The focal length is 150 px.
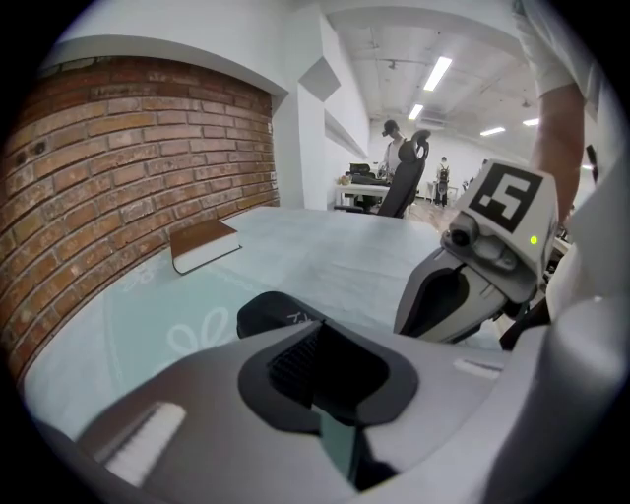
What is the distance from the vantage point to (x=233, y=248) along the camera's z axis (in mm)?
339

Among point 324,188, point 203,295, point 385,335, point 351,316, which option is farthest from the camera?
point 324,188

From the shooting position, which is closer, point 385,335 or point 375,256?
point 385,335

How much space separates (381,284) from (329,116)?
1.664 metres

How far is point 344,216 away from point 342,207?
27.26 inches

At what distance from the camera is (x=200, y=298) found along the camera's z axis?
0.205m

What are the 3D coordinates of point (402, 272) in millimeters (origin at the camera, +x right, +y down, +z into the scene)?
(164, 42, 259)

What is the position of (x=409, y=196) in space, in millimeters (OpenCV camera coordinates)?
(398, -232, 559)

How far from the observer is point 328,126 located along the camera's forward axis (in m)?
1.431

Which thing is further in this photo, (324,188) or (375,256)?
(324,188)

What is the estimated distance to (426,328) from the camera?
105 mm

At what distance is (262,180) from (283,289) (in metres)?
0.778

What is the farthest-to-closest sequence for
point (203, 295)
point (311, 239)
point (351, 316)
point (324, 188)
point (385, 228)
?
point (324, 188), point (385, 228), point (311, 239), point (203, 295), point (351, 316)

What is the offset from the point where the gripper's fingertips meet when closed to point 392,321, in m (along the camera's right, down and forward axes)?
(0.092, 0.040, 0.063)

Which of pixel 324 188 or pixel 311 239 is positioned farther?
pixel 324 188

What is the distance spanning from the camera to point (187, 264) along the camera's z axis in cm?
25.6

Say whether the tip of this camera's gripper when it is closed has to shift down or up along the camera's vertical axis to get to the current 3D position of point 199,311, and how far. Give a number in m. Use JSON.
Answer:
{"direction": "down", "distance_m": 0.040}

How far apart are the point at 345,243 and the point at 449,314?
27.9cm

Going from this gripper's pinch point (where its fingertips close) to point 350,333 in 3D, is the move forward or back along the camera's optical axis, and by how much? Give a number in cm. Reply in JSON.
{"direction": "back", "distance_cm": 2.3}

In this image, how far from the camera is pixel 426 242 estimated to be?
358 millimetres

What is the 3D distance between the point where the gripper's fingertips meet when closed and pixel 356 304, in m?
0.107

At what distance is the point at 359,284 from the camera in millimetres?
235

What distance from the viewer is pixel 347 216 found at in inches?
21.95

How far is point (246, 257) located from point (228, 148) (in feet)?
1.919

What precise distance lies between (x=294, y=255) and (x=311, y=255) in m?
0.036

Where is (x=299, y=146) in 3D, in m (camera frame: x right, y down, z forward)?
(-0.095, -0.602, 0.754)

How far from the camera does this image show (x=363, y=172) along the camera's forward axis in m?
2.060
